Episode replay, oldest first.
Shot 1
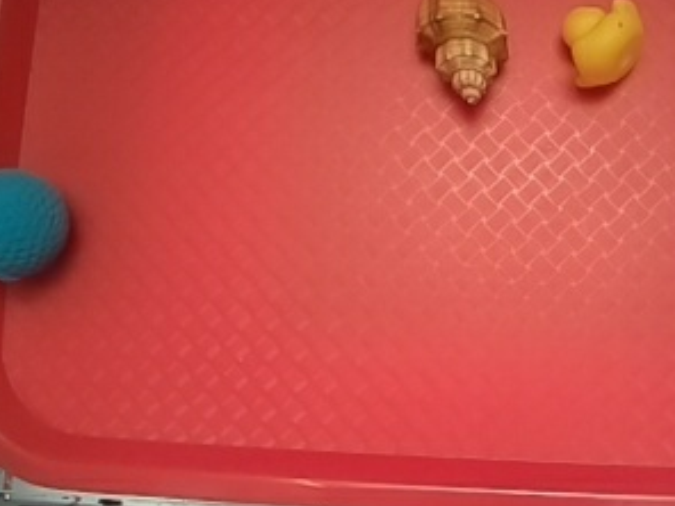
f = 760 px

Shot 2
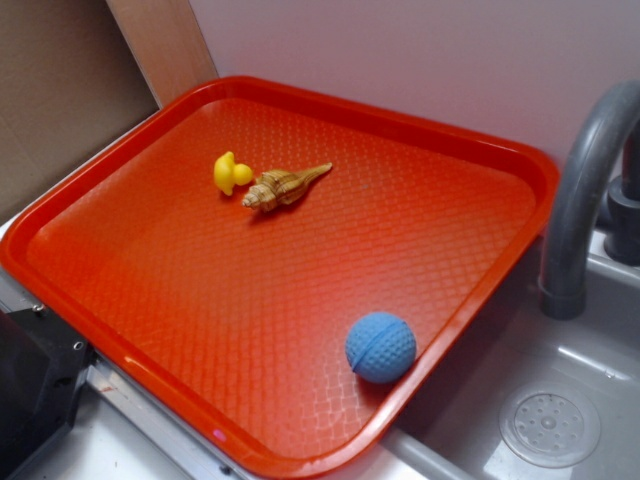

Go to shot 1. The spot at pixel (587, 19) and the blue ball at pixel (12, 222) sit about 24.7 cm from each other.
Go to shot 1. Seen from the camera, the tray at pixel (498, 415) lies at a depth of 30.0 cm.
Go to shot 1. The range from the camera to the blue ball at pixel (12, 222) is 31.9 cm.
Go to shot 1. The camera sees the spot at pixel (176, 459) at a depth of 31.3 cm.
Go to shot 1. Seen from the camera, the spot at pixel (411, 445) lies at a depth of 30.4 cm.
